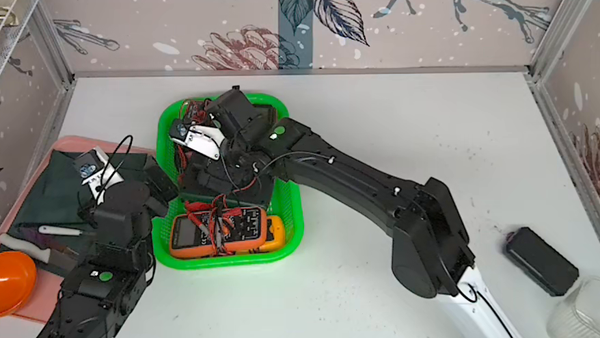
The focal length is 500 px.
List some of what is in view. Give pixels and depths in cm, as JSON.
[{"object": "orange black multimeter", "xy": [224, 230], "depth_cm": 86.4}, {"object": "yellow multimeter", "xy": [275, 241], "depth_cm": 89.6}]
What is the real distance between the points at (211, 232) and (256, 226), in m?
0.079
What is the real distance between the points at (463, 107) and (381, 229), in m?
0.628
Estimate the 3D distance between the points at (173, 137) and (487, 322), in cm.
53.5
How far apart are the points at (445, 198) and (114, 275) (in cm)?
41.5
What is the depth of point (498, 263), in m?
0.933
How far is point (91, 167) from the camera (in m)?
0.690
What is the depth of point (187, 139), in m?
0.818
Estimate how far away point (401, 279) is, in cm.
62.5
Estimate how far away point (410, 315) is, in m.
0.859
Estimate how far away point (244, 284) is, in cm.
89.5
